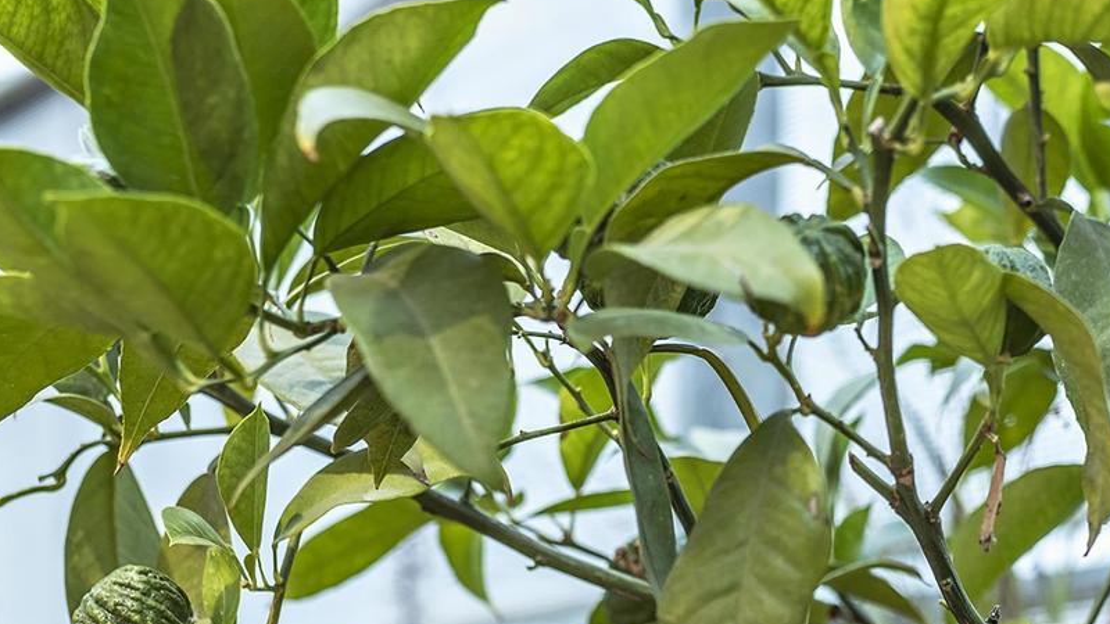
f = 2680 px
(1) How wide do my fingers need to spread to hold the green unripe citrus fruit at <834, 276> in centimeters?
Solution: Around 2.9 cm.
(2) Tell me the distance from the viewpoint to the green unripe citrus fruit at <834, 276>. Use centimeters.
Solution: Around 65.3 cm.
